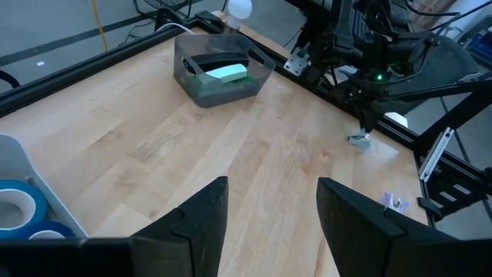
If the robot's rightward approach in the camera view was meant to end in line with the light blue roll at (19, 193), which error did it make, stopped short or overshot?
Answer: overshot
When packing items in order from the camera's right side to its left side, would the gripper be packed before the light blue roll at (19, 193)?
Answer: yes
